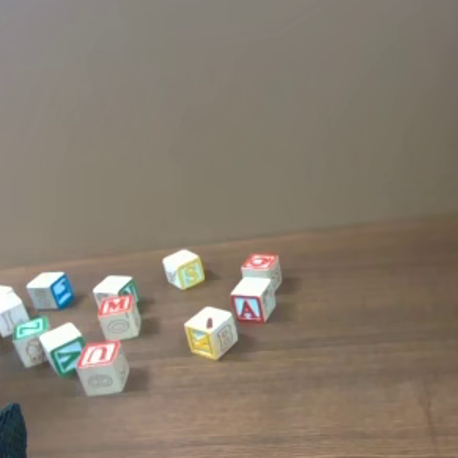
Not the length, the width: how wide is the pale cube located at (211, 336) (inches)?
1.8 inches
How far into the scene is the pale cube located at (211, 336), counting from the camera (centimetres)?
41.4 centimetres
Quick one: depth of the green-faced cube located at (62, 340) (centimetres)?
43.1 centimetres
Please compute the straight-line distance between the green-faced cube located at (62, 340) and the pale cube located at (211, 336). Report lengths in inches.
5.1 inches
